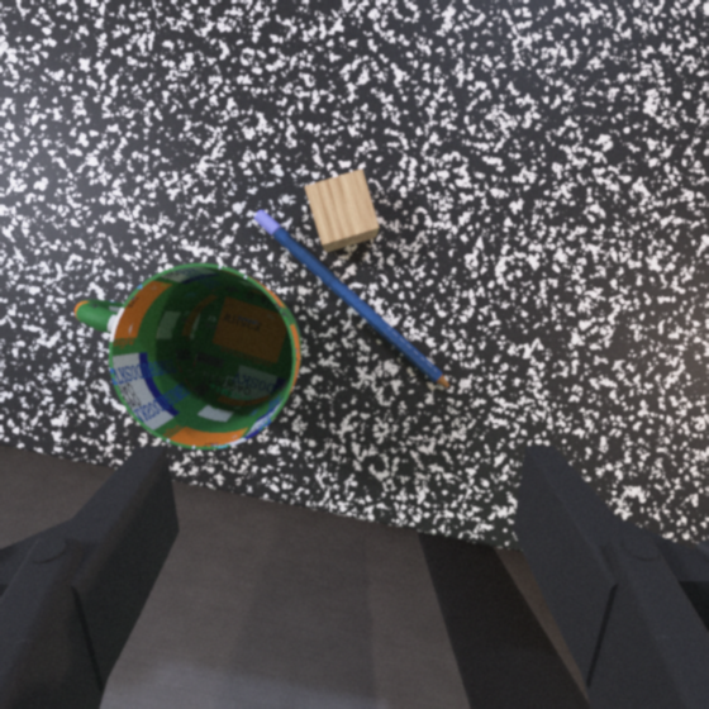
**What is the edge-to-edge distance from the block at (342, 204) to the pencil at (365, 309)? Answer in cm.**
Approx. 0.6 centimetres.

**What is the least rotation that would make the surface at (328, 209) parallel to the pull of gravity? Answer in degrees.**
Approx. 90°.

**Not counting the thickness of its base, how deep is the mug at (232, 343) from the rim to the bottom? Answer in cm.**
Approx. 7.5 centimetres.

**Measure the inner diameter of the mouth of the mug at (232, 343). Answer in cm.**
Approx. 7.2 centimetres.

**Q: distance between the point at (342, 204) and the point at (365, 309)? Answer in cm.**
Approx. 5.8 centimetres.

